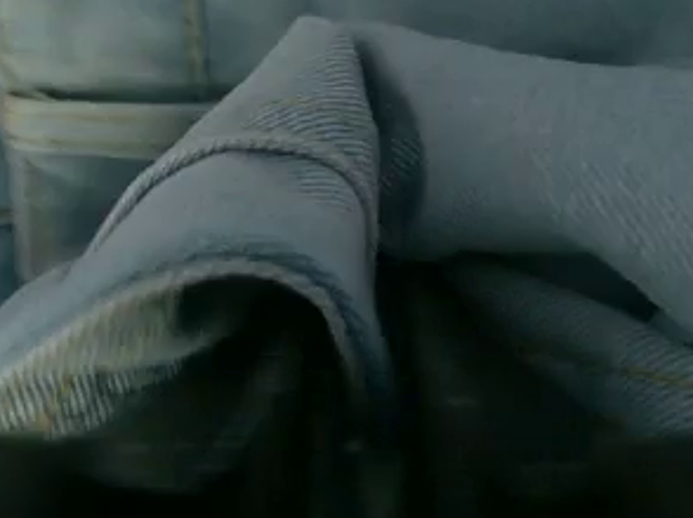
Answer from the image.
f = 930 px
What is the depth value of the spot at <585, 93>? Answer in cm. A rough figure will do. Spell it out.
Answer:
Eleven centimetres
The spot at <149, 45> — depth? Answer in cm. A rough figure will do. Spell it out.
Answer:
Fifteen centimetres
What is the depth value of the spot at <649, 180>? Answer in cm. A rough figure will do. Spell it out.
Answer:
Eleven centimetres
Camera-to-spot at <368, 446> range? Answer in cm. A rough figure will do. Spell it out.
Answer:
Ten centimetres
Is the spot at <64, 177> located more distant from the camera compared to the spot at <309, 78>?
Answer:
Yes
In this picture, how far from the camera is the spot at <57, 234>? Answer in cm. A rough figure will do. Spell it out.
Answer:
Seventeen centimetres
